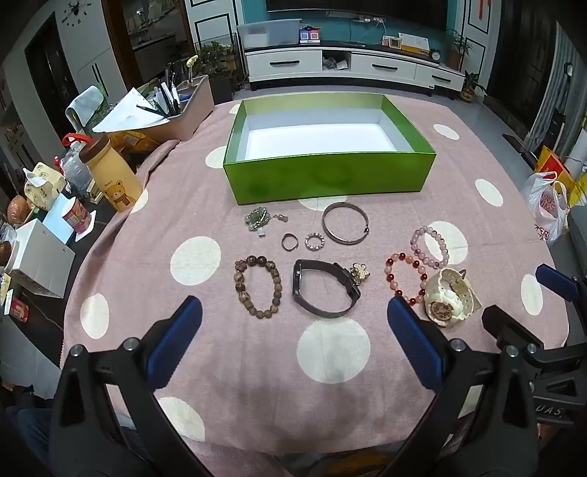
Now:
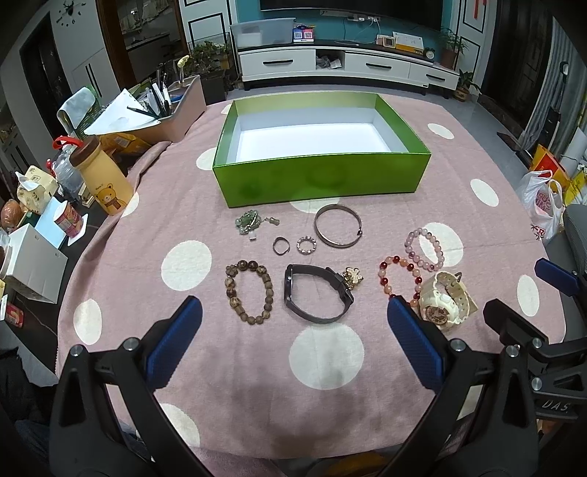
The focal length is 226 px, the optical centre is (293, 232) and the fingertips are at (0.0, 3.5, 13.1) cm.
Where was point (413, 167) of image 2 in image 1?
[418, 167]
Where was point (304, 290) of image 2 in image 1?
[312, 285]
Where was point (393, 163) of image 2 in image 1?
[398, 163]
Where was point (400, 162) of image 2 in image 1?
[406, 162]
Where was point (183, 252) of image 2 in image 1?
[192, 248]
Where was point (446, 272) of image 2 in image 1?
[451, 269]
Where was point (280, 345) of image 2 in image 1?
[288, 338]
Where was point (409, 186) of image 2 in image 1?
[415, 185]
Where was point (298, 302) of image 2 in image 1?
[306, 297]
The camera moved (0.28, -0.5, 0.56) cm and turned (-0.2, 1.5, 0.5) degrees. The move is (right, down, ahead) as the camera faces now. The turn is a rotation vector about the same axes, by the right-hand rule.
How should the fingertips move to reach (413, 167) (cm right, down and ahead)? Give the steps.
Match in image 1: (418, 167)
Lens distortion: too large to triangulate
Depth by eye ≈ 26.2 cm
Right of the camera ≈ 16.0 cm
Down from the camera ≈ -8.6 cm
From the fingertips = (right, down, depth) − fingertips = (16.0, -8.6, 26.2) − (0.0, 3.5, 13.1) = (16.0, -12.1, 13.1) cm
Between the fingers? no
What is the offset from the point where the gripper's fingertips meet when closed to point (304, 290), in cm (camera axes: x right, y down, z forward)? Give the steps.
Match in image 1: (312, 285)
Lens distortion: small
Corrected for the turn = (312, 285) rotated by (0.2, -1.5, -0.5) degrees = (306, 284)
Disparity in y = 284 − 290 = -6 px, too small to triangulate
Depth by eye ≈ 23.4 cm
Right of the camera ≈ 1.2 cm
Down from the camera ≈ 6.2 cm
From the fingertips = (right, down, depth) − fingertips = (1.2, 6.2, 23.4) − (0.0, 3.5, 13.1) = (1.2, 2.7, 10.3) cm
Between the fingers? no
